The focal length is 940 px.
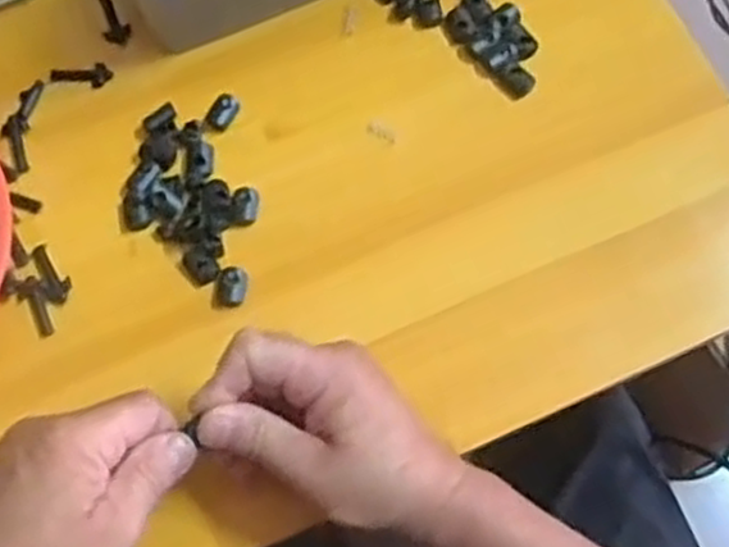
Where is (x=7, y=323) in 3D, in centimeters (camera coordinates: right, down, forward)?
(-19.2, 2.7, 51.0)

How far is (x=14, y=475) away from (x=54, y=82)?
0.263 meters

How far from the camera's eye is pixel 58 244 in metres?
0.525

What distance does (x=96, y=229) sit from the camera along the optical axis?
529mm

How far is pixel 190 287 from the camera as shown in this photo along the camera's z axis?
20.52 inches

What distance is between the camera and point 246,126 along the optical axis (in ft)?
1.807

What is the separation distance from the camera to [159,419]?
43.3cm

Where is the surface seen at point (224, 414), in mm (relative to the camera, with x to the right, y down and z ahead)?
(-64, 65, 434)

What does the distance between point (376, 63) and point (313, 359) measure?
8.87 inches

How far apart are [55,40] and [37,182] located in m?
0.097

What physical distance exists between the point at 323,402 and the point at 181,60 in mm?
251

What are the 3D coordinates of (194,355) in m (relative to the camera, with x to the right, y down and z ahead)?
(-0.092, 0.045, 0.509)

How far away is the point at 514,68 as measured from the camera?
558mm

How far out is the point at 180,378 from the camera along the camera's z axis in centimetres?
50.4

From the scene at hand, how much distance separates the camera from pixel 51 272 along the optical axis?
51.7cm

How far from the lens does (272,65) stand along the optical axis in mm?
566

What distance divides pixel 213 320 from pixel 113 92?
154 millimetres

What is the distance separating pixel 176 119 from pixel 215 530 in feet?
0.766
